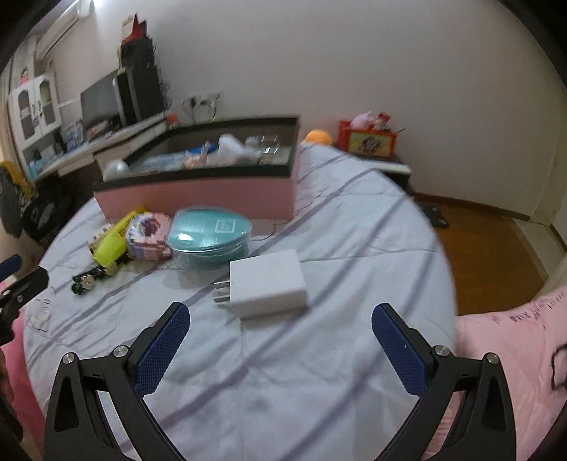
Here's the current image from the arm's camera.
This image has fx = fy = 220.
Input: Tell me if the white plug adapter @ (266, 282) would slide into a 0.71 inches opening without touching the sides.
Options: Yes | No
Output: No
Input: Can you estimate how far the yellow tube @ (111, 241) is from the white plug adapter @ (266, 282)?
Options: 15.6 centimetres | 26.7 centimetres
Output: 15.6 centimetres
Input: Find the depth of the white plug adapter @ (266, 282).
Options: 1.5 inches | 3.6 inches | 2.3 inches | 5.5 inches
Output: 5.5 inches
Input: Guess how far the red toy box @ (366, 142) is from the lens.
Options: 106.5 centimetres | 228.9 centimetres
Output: 106.5 centimetres
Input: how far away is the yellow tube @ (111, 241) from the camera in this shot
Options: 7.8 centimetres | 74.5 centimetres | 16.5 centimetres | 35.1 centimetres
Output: 16.5 centimetres
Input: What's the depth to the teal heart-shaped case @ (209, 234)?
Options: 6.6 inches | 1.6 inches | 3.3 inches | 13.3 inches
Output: 6.6 inches
